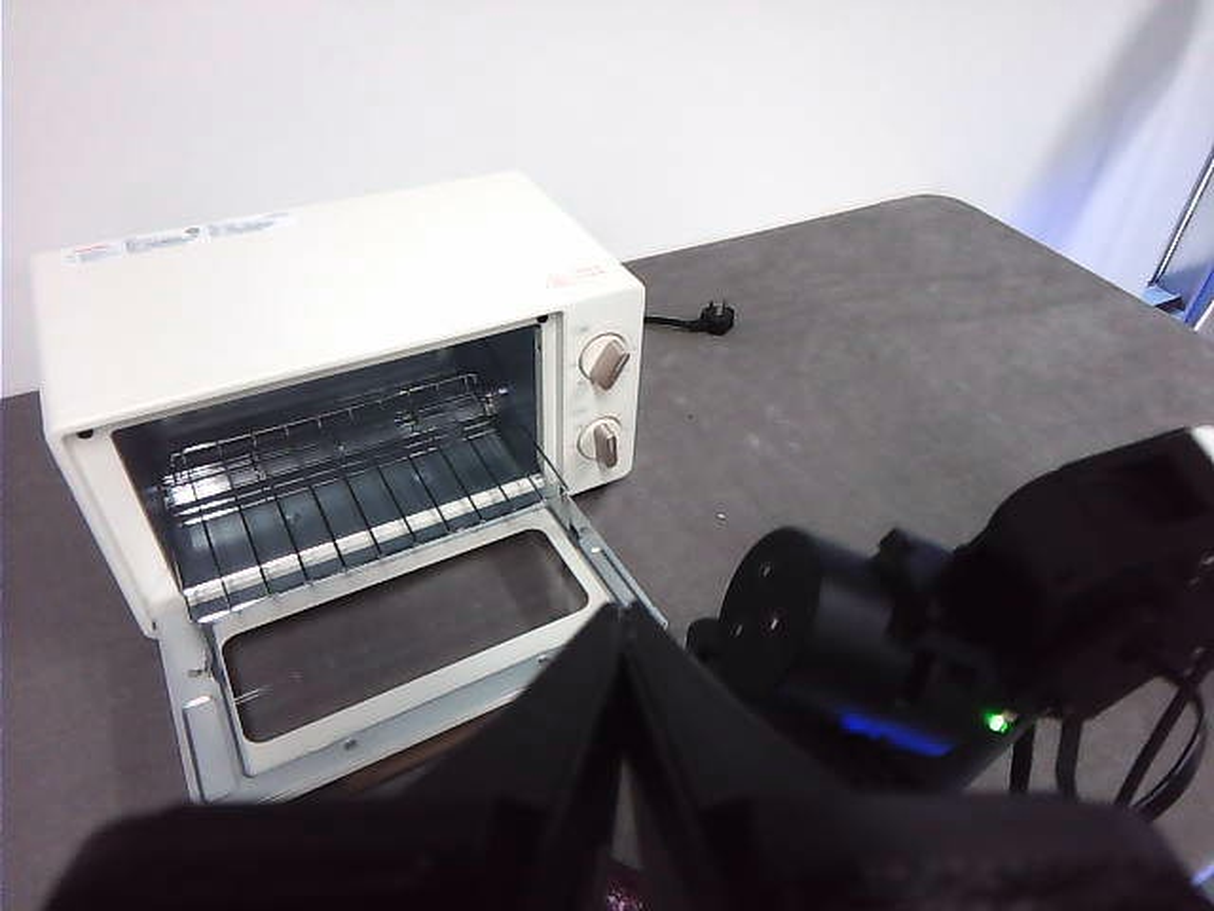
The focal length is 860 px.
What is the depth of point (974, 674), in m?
0.305
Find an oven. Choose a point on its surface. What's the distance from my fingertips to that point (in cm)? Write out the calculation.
Where the fingertips would meet: pixel (628, 663), depth ≈ 12.3 cm
Oven: pixel (331, 418), depth ≈ 70.2 cm
Forward = object depth − fingertip depth = 70.2 − 12.3 = 57.9 cm
Right of the fingertips ≈ -23.8 cm
Down from the fingertips ≈ -6.1 cm
Straight-line distance = √(forward² + right² + down²) = √(57.9² + (-23.8)² + (-6.1)²) = 62.9 cm
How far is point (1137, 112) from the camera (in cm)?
135.0
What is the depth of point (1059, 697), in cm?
30.8
